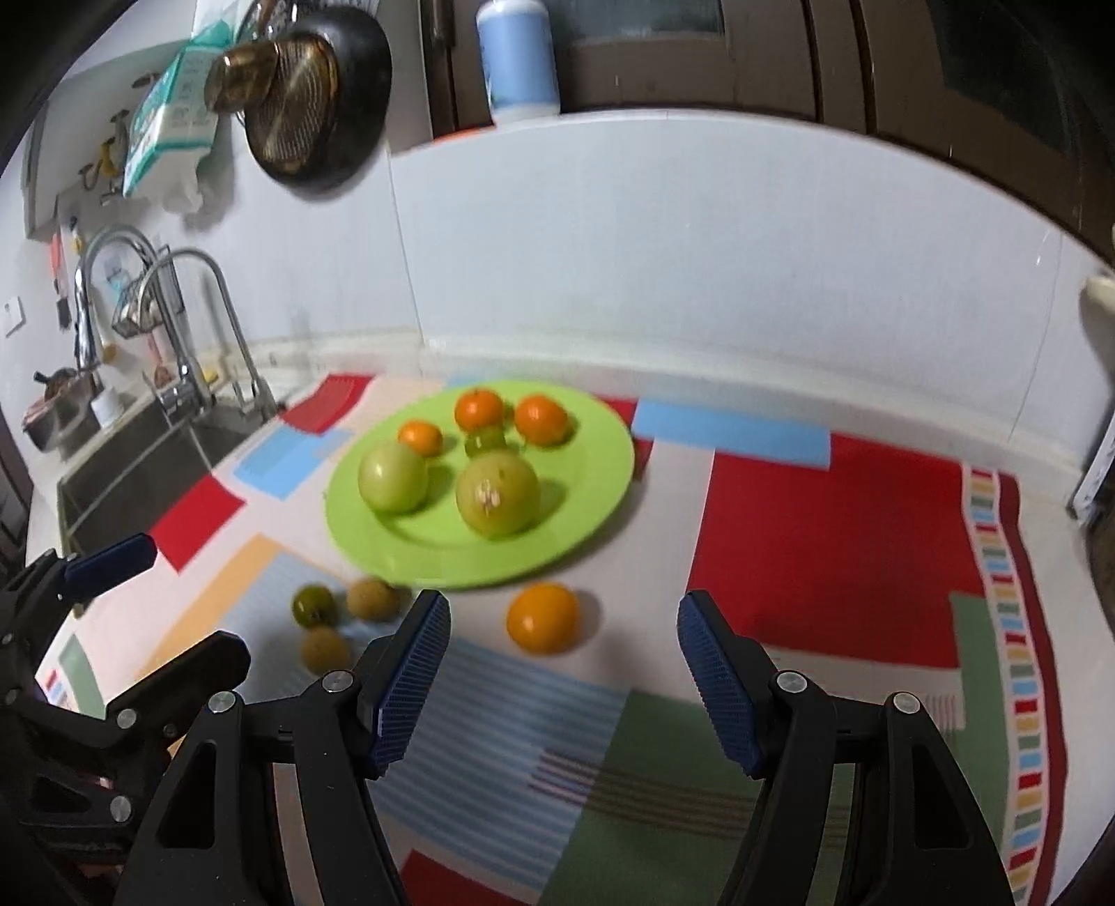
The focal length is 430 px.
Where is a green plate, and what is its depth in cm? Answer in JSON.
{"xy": [427, 546], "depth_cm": 25.1}
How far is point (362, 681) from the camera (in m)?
0.08
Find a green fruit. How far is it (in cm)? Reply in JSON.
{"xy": [497, 486], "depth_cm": 22.6}
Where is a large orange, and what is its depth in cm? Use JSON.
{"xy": [478, 407], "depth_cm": 32.6}
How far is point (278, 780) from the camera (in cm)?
13.7
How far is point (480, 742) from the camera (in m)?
0.16
